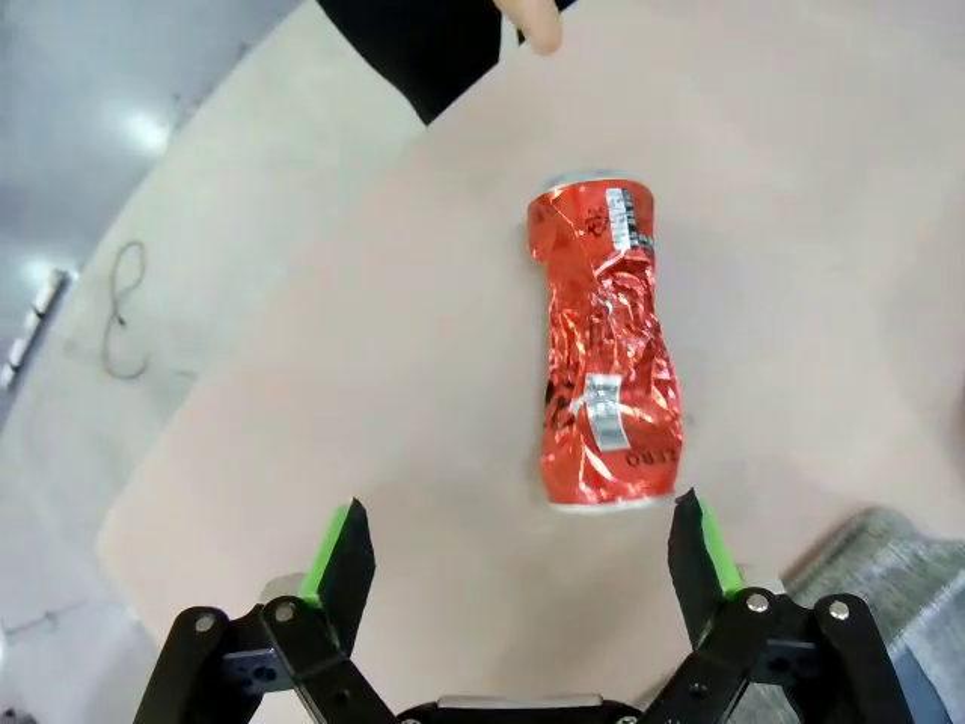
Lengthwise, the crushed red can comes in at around 116 mm.
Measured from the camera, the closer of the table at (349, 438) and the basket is the basket.
